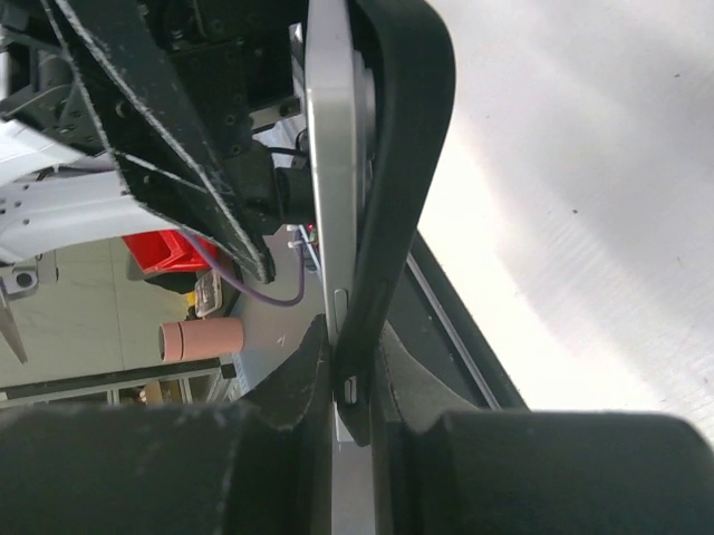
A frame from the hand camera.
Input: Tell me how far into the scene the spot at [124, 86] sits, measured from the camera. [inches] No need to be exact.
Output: 5 inches
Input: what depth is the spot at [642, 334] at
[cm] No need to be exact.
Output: 24 centimeters
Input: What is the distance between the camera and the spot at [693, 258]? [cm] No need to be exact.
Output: 22 centimeters
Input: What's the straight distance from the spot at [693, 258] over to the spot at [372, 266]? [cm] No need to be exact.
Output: 21 centimeters
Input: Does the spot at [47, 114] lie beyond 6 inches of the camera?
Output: Yes
